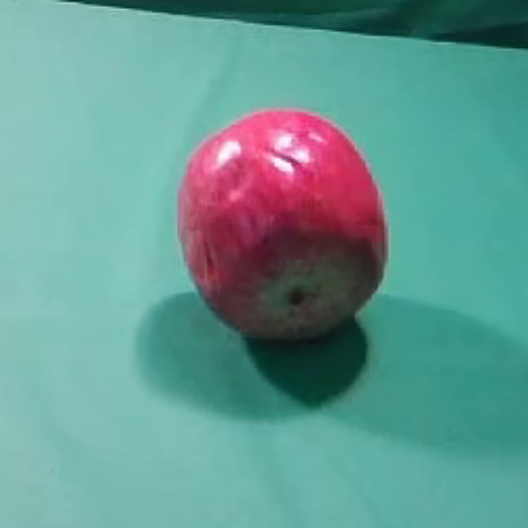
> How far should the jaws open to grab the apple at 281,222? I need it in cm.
Something like 7.5 centimeters.
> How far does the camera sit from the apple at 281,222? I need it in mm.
That's 355 millimeters.
